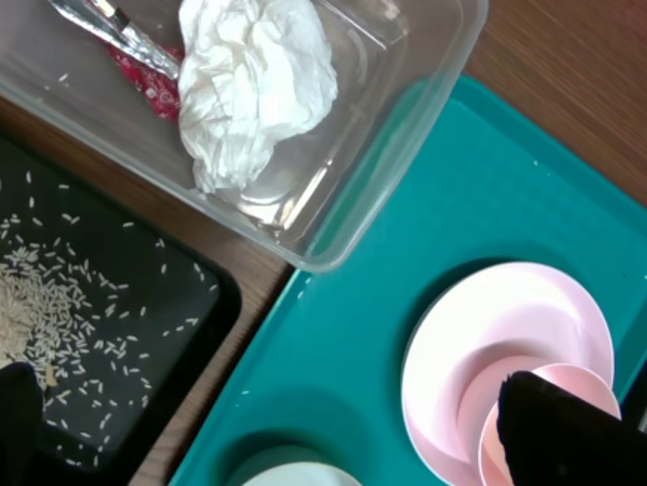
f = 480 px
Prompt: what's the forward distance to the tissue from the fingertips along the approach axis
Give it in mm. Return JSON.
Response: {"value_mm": 233}

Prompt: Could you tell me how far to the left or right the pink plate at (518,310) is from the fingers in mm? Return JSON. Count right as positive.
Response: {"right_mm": 198}

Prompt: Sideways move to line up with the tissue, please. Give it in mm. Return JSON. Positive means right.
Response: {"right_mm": -10}

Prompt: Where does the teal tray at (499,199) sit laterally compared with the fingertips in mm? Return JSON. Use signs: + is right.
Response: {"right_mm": 182}

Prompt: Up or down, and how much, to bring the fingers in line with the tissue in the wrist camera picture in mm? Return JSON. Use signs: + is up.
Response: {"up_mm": 24}

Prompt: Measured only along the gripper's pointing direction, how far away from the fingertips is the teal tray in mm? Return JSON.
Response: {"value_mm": 284}

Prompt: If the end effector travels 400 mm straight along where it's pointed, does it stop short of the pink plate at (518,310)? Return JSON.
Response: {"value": false}

